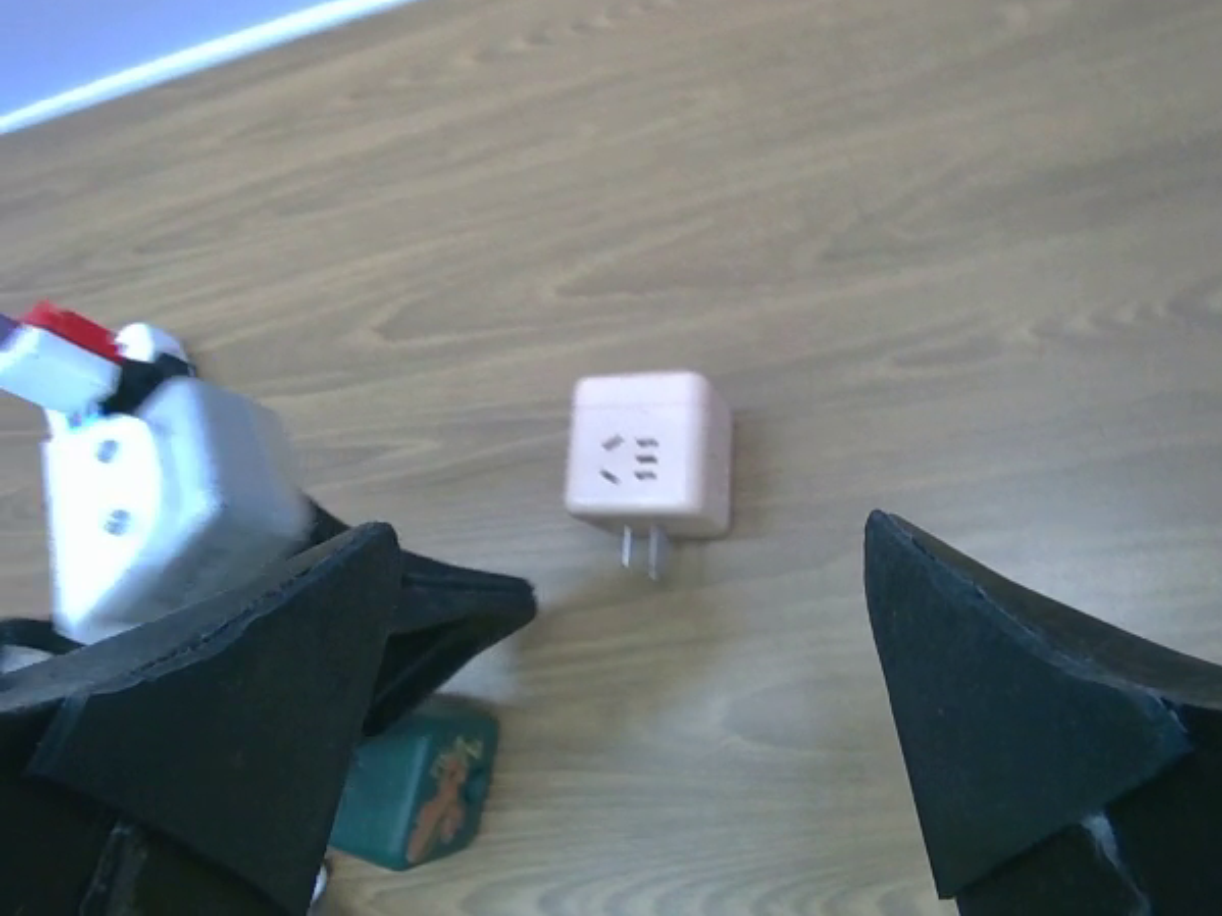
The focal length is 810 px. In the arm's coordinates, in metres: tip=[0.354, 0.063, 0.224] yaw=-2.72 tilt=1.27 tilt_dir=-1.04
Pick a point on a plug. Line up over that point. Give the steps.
Plug: pixel (649, 431)
Where the gripper would land: (801, 651)
Offset right in the picture: about -0.043 m
Offset up in the picture: about 0.078 m
Picture right, in the arm's axes = (cos(yaw), sin(yaw)) = (cos(-2.72), sin(-2.72)) = (-0.912, -0.409)
Picture up, in the arm's axes = (-sin(yaw), cos(yaw)) = (0.409, -0.912)
Move = offset right * picture right + offset up * picture up = -0.043 * (-0.912, -0.409) + 0.078 * (0.409, -0.912) = (0.071, -0.054) m
Target = tip + move = (0.354, 0.063) + (0.071, -0.054) = (0.425, 0.009) m
Length of the move = sqrt(0.071^2 + (-0.054)^2) = 0.089 m
Lined up already (within 0.02 m)? 0.089 >= 0.02, so no
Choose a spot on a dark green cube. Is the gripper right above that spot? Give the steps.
Dark green cube: pixel (419, 778)
Where the gripper would land: (801, 651)
Offset right in the picture: about -0.137 m
Offset up in the picture: about -0.047 m
Picture right, in the arm's axes = (cos(yaw), sin(yaw)) = (cos(-2.72), sin(-2.72)) = (-0.912, -0.409)
Picture up, in the arm's axes = (-sin(yaw), cos(yaw)) = (0.409, -0.912)
Move = offset right * picture right + offset up * picture up = -0.137 * (-0.912, -0.409) + (-0.047) * (0.409, -0.912) = (0.106, 0.099) m
Target = tip + move = (0.354, 0.063) + (0.106, 0.099) = (0.460, 0.162) m
Length of the move = sqrt(0.106^2 + 0.099^2) = 0.145 m
Lined up (within 0.02 m)? 0.145 >= 0.02, so no
